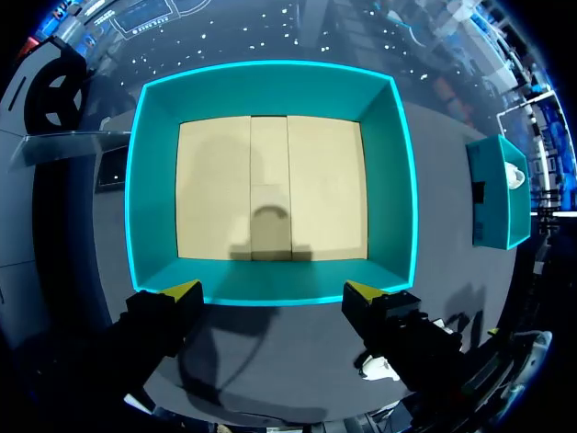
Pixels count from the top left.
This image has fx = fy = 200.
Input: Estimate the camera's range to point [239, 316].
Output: Somewhere near 335 mm.
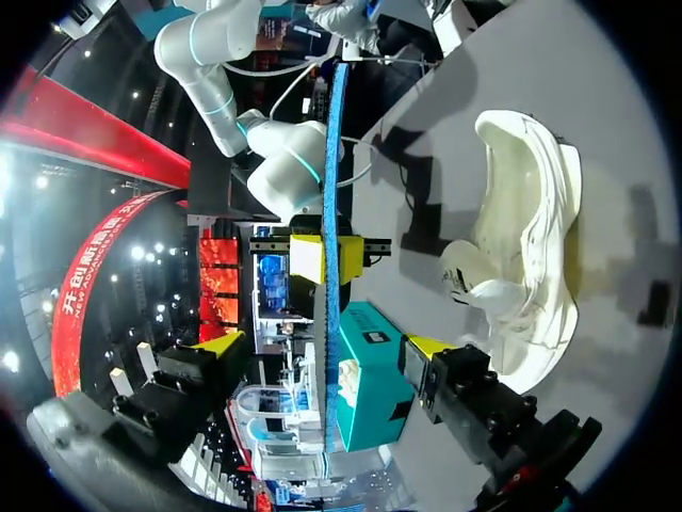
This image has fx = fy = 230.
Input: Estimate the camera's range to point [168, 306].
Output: Somewhere near 4685 mm.
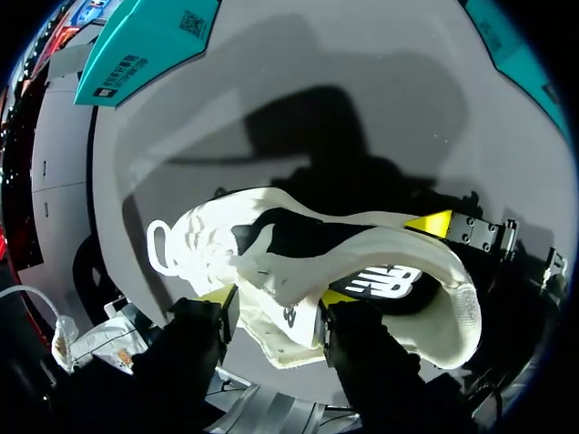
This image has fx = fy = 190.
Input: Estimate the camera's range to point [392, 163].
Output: Somewhere near 150 mm.
